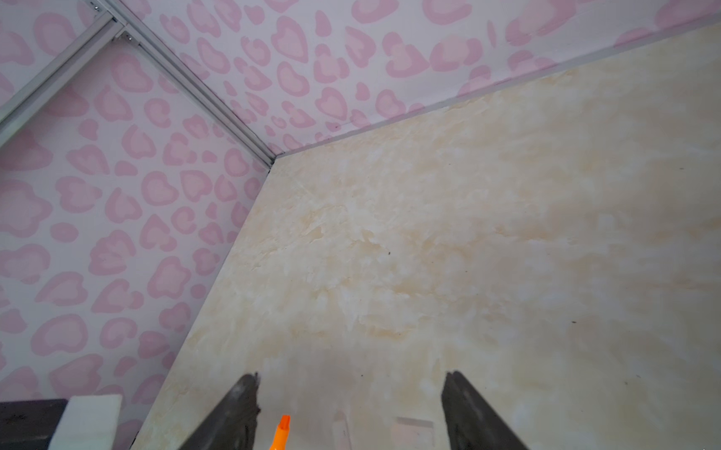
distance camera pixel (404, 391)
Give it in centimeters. Its depth is about 28.3 centimeters.
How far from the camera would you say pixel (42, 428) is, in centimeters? Its depth is about 10.1 centimeters.
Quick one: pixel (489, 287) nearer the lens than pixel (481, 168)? yes
